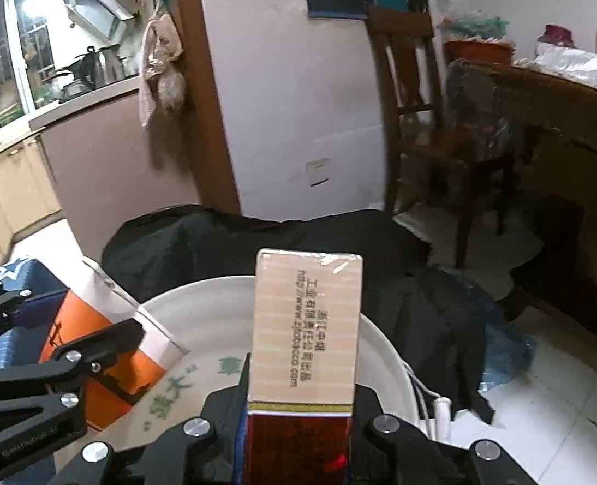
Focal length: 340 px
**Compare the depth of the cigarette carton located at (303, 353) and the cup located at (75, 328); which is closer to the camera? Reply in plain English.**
Of the cigarette carton located at (303, 353) and the cup located at (75, 328), the lower depth value goes to the cigarette carton.

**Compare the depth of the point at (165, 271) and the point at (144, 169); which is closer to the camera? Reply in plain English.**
Of the point at (165, 271) and the point at (144, 169), the lower depth value goes to the point at (165, 271).

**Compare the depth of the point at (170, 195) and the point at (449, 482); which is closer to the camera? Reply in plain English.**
Of the point at (170, 195) and the point at (449, 482), the lower depth value goes to the point at (449, 482).

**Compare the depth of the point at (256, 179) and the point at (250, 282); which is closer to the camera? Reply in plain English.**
Of the point at (256, 179) and the point at (250, 282), the lower depth value goes to the point at (250, 282).

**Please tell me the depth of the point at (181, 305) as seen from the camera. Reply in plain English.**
The picture puts the point at (181, 305) at a depth of 10.7 in.

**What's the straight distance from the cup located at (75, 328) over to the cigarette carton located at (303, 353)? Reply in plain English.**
A string stretched from the cup located at (75, 328) to the cigarette carton located at (303, 353) would measure 5.2 in.

